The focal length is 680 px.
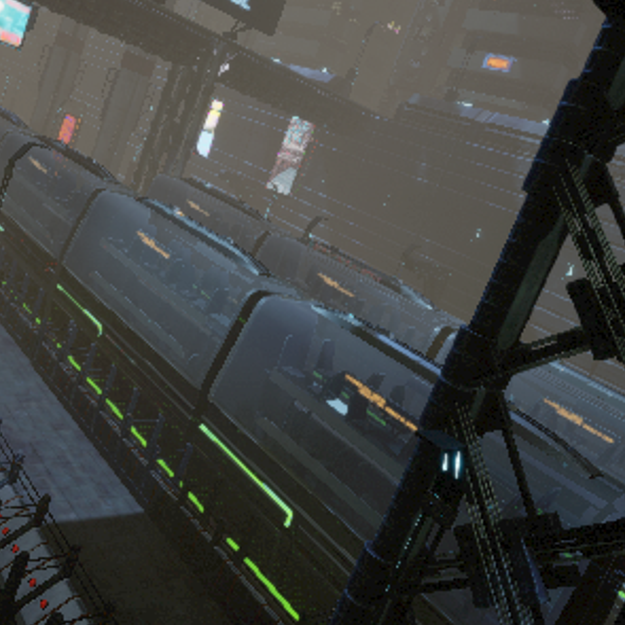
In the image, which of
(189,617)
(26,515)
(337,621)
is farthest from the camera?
(189,617)

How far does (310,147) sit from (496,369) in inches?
1629

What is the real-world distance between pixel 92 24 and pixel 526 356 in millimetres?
29145

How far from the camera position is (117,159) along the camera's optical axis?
43.9 m

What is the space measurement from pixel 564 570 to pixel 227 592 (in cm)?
638

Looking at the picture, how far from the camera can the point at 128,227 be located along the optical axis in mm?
21495

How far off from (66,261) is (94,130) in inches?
2088

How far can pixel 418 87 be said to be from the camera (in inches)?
2187

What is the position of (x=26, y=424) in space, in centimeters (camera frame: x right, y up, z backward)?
(-660, -253, -1524)

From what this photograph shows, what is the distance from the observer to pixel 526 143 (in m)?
37.8

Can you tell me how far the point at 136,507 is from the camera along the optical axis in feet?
46.3

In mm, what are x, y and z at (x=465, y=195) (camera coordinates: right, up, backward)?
(8479, 6793, -39142)

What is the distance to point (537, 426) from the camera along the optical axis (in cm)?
1181

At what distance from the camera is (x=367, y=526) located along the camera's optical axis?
14.5 m

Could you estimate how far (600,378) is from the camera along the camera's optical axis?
34.0 metres

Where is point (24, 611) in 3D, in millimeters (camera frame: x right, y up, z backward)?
(-4244, -4315, -9943)

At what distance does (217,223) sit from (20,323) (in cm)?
1041

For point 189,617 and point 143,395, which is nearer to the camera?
point 189,617

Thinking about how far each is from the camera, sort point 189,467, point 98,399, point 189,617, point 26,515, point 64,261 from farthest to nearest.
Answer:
point 64,261
point 98,399
point 189,467
point 189,617
point 26,515

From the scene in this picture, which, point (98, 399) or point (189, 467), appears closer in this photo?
point (189, 467)

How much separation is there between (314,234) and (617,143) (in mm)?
38580

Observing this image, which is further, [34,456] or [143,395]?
[143,395]

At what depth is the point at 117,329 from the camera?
59.6 ft
